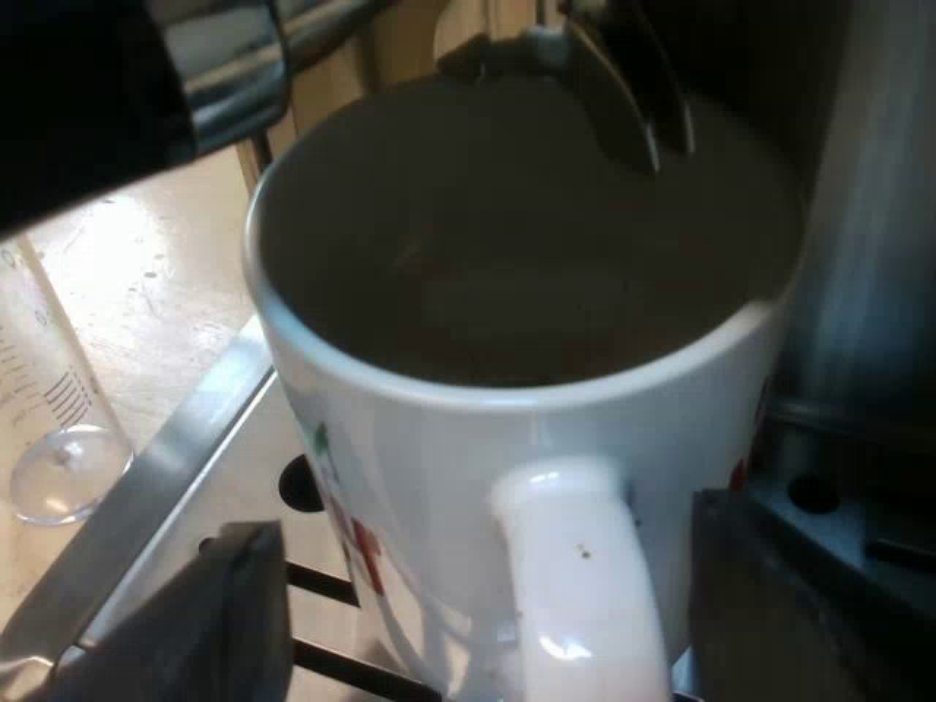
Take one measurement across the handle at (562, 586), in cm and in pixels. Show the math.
Real span ≈ 1.6 cm
Edge pixels: (512, 594), (648, 575)
Span in pixels = √((648 - 512)² + (594 - 575)²) = 137 px
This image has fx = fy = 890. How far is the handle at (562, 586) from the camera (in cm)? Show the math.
Distance = focal length × real span / span in pixels = 890 × 1.6 / 137 = 10.4 cm
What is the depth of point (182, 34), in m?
0.082
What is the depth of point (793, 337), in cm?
19.8
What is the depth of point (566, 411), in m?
0.107
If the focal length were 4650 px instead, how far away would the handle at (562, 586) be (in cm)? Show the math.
Distance = focal length × real span / span in pixels = 4650 × 1.6 / 137 = 54.3 cm
